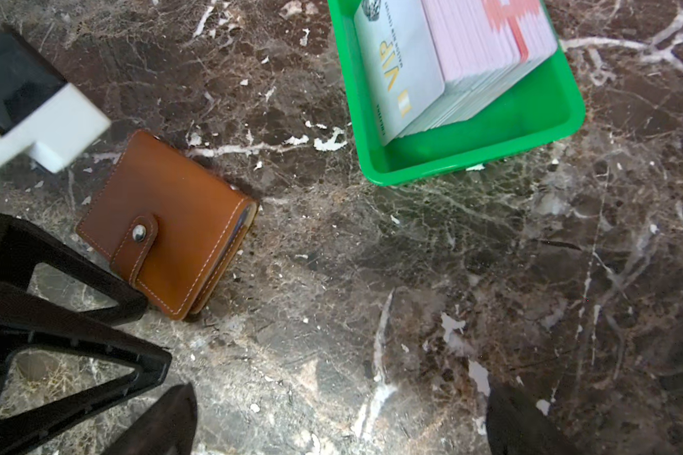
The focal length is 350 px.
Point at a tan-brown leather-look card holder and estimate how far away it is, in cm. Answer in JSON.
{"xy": [168, 221], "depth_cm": 21.5}
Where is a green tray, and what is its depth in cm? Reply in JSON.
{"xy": [536, 113], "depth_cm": 16.8}
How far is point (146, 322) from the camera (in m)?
0.22
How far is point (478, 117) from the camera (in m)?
0.19
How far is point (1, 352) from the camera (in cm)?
11.5
